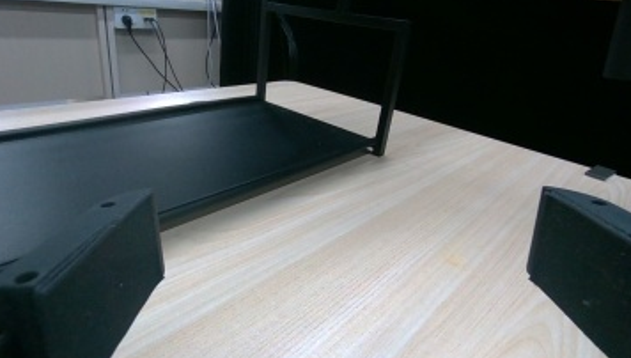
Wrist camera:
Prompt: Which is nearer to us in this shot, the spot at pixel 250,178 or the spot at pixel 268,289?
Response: Closer: the spot at pixel 268,289

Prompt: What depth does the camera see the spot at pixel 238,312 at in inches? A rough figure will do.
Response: The camera is 7 inches from the spot at pixel 238,312.

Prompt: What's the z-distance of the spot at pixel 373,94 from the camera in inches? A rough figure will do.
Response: The camera is 52 inches from the spot at pixel 373,94.

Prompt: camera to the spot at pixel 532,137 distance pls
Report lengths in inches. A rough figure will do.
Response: Depth: 41 inches.

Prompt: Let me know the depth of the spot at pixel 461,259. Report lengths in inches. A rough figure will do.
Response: Roughly 10 inches from the viewpoint.

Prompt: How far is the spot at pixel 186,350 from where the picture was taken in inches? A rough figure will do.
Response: 7 inches from the camera.

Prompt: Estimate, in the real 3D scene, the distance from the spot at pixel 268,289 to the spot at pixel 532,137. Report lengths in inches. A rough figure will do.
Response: Estimated: 41 inches.

